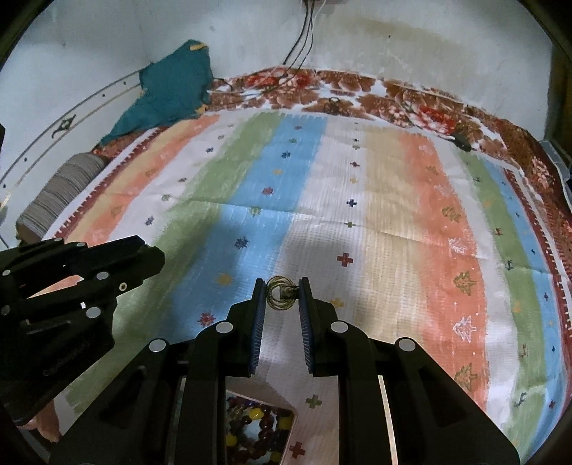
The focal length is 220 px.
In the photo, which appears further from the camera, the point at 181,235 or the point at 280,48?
the point at 280,48

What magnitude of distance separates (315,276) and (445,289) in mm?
183

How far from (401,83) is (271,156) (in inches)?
25.80

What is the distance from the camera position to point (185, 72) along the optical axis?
0.70 metres

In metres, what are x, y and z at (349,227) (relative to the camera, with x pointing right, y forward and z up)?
(0.089, 0.301, 0.009)

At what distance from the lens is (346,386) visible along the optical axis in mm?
51

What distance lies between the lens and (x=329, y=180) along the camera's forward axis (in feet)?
1.23

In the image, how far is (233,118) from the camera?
0.58 m

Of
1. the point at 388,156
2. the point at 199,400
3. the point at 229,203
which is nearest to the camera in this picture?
the point at 199,400

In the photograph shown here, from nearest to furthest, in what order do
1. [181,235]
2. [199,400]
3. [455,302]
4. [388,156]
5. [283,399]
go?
1. [199,400]
2. [283,399]
3. [455,302]
4. [181,235]
5. [388,156]

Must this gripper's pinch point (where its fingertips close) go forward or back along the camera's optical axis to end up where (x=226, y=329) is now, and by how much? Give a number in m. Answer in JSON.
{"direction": "back", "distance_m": 0.054}

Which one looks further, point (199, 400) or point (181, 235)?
point (181, 235)

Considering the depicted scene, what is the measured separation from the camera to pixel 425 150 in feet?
1.45

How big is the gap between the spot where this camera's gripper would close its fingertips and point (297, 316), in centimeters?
11.8

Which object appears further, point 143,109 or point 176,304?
point 143,109

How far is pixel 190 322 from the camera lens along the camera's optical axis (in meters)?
0.23

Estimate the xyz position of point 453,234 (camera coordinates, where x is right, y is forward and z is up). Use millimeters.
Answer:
(274, 282, -2)

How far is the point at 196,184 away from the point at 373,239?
1.081 feet

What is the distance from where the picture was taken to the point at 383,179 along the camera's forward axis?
37.1 cm

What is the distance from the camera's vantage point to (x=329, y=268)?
0.26 metres

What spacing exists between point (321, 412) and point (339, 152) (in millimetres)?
445

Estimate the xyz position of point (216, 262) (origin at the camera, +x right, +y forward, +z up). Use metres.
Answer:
(-0.093, 0.285, -0.039)

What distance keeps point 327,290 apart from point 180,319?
0.599ft

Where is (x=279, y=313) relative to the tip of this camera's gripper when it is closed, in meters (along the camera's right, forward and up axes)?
(-0.008, 0.107, -0.053)

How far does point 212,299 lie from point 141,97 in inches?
37.21

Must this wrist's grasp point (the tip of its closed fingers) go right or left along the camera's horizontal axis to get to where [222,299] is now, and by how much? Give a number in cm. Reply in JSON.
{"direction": "left", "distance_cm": 7.7}

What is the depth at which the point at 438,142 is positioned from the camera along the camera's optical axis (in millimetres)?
474
